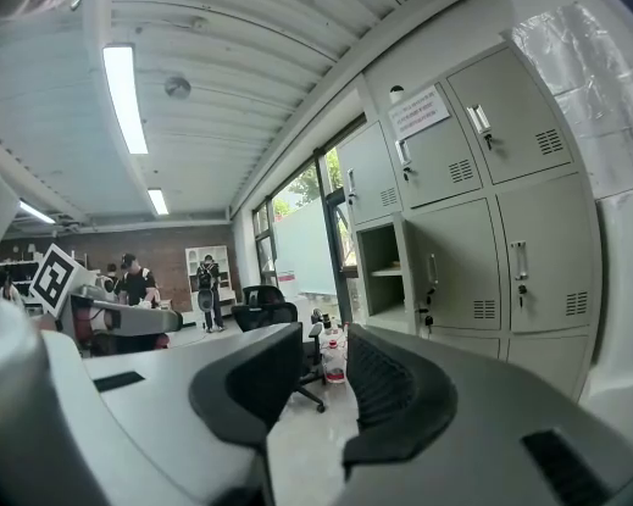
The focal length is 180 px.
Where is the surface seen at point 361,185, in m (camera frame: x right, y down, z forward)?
(0.210, -0.312, 0.806)

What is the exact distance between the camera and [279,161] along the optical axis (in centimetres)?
238.3

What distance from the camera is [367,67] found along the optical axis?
3.529ft

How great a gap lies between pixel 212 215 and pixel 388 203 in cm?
485.0

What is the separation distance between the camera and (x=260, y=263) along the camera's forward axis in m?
4.348

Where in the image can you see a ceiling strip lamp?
(126, 94)

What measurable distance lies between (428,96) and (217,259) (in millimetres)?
5064

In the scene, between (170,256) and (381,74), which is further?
(170,256)

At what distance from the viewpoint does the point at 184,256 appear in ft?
13.495

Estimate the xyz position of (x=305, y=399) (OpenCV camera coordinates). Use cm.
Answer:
(-10.9, 132.8, 145.3)

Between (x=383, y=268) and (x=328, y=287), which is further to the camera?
(x=328, y=287)

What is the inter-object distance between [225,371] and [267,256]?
4.079m

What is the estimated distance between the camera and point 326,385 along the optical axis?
5.372 ft

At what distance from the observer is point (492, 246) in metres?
0.425

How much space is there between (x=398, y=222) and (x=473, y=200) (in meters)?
0.286

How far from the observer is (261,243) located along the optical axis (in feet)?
13.835

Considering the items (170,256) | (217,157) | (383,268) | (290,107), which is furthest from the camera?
(170,256)

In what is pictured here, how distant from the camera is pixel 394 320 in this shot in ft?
2.528
